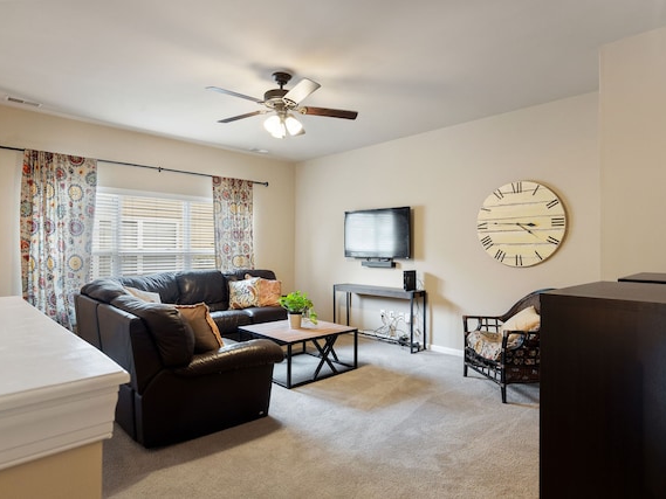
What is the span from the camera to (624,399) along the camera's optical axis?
100cm

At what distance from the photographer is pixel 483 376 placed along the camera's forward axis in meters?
3.76

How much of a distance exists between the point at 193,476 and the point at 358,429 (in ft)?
3.56

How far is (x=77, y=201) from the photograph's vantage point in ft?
14.7

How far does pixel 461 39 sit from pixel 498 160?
186 centimetres

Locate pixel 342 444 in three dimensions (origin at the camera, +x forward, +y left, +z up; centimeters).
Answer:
(254, -6, -125)

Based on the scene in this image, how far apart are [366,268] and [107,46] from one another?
12.6ft

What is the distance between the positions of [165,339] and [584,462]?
7.18 feet

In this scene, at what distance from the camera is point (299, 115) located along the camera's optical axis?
4300mm

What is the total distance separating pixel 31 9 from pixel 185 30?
0.87 meters

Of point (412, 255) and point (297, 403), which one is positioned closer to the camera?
point (297, 403)

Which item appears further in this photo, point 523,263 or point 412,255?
point 412,255

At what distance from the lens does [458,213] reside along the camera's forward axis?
4566 mm

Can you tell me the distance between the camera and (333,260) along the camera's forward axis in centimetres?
608

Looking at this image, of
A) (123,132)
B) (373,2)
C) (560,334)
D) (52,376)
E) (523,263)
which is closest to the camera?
(52,376)

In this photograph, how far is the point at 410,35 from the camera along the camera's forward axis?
8.70ft

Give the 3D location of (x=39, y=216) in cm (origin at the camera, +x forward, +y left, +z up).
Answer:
(422, 306, 34)

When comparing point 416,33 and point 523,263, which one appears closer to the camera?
point 416,33

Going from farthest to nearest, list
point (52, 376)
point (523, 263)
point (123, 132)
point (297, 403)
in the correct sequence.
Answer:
point (123, 132) > point (523, 263) > point (297, 403) > point (52, 376)

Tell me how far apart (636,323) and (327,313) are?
5350 mm

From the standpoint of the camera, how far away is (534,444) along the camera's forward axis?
2476 millimetres

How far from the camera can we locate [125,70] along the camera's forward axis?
10.6 feet

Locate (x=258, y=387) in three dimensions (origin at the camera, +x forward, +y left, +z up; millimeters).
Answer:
(2858, 535, -991)
